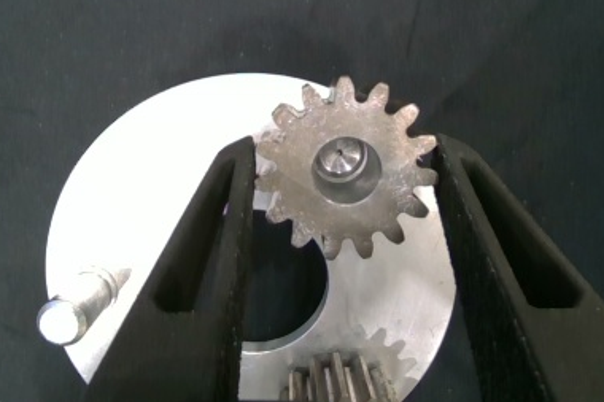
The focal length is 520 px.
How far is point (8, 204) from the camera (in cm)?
17.4
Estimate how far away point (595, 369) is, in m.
0.067
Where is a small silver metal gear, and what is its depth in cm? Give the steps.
Pixel: (345, 173)
Edge pixels: (341, 77), (349, 239)
Span in the image = √((349 − 341)² + (239 − 77)²) = 162 px
Real span ≈ 3.5 cm
Depth = focal length × real span / span in the image = 520 × 3.5 / 162 = 11.2 cm
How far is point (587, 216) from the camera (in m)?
0.178
